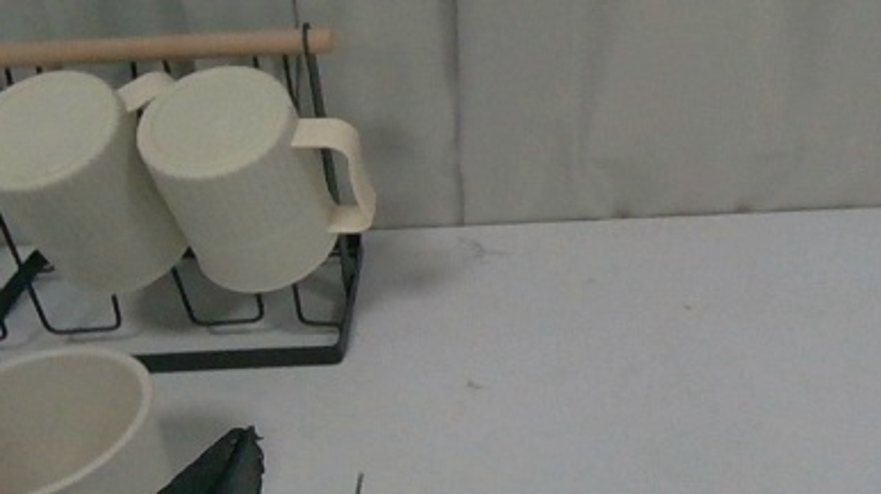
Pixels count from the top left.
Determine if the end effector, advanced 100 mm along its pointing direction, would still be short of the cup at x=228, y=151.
yes
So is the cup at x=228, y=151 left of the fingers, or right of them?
left
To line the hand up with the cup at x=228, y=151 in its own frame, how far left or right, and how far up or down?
left: 146 mm, then down: 111 mm
